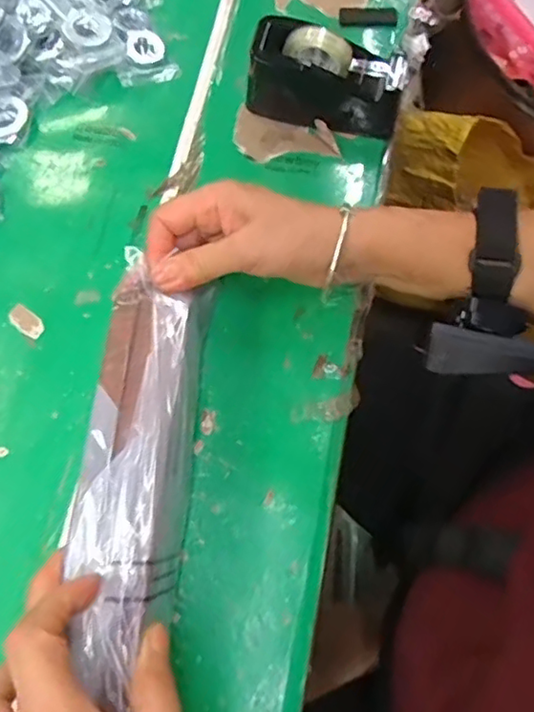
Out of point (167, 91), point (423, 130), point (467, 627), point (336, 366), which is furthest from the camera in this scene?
point (423, 130)

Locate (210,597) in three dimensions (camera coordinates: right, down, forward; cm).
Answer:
(-3.3, 14.3, 39.6)

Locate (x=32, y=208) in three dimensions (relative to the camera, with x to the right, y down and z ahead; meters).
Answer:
(-0.172, -0.108, 0.446)

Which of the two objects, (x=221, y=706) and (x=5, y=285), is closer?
(x=221, y=706)

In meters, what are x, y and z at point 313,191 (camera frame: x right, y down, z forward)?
(0.035, -0.124, 0.452)

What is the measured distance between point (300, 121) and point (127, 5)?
172mm

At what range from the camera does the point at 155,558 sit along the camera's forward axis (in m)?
0.34

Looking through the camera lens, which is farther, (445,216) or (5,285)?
(5,285)

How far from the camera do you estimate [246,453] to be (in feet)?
1.35

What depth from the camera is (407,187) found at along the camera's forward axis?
740mm

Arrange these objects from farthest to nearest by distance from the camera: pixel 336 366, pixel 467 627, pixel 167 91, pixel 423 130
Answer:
pixel 423 130 → pixel 167 91 → pixel 336 366 → pixel 467 627

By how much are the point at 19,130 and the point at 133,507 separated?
0.30m

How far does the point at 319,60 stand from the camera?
0.41 m

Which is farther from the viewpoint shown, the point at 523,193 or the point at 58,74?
the point at 523,193

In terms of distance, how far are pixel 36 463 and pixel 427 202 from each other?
1.663 feet

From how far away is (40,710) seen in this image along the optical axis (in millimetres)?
268

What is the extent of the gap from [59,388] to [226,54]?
11.25 inches

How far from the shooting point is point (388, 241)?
358mm

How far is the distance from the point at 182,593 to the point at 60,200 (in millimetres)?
279

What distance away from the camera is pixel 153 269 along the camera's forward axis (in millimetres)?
381

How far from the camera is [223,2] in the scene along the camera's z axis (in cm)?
48.1

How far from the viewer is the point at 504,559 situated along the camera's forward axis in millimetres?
343

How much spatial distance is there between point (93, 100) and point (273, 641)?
392mm
